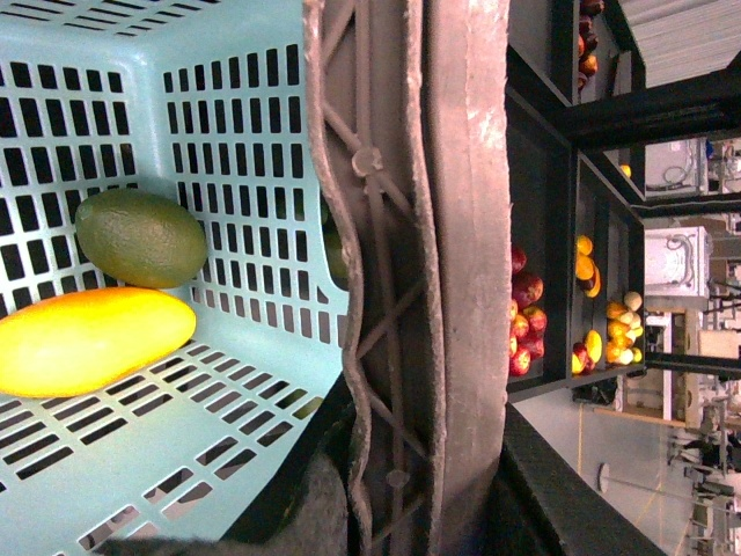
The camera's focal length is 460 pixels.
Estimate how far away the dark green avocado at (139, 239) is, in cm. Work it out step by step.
Actual size ≈ 5.7 cm
Edges: (130, 284), (150, 193)
Size in the image = √((150 − 130)² + (284 − 193)²) = 93 px
Depth = focal length × actual size / size in the image = 460 × 5.7 / 93 = 28.2 cm
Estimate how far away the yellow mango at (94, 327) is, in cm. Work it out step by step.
Actual size ≈ 5.6 cm
Edges: (88, 291), (104, 387)
Size in the image = √((104 − 88)² + (387 − 291)²) = 97 px
Depth = focal length × actual size / size in the image = 460 × 5.6 / 97 = 26.6 cm
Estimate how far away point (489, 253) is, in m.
0.071
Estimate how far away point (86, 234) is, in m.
0.261
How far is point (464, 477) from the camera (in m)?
0.072
